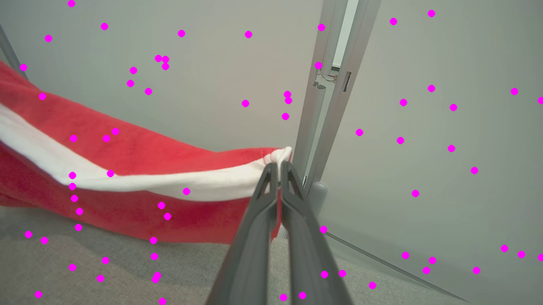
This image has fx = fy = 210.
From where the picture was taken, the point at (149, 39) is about 17.1 in away.
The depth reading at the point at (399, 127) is 14.9 in.
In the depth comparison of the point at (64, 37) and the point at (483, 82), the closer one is the point at (483, 82).
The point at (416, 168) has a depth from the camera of 15.9 in.
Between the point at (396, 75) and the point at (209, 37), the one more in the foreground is the point at (396, 75).
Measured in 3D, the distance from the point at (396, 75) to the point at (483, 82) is 4.9 in.
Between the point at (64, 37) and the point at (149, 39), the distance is 10.7 in.
